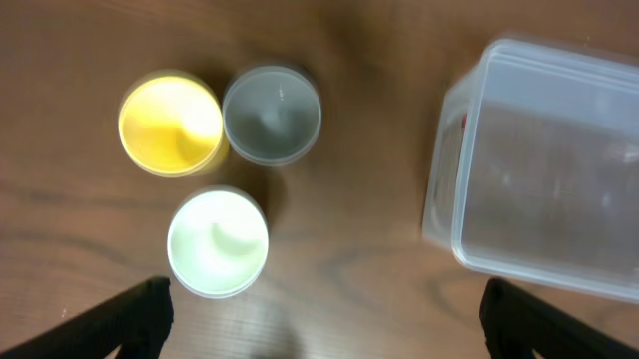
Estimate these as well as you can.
If I flick the yellow cup at <170, 123> sideways toward whichever left-or-right border of the image is farthest, does it go left or right?
right
Sorting the image centre and the yellow cup at <170, 123> by x ascending, which comes first, the object or the centre?
the object
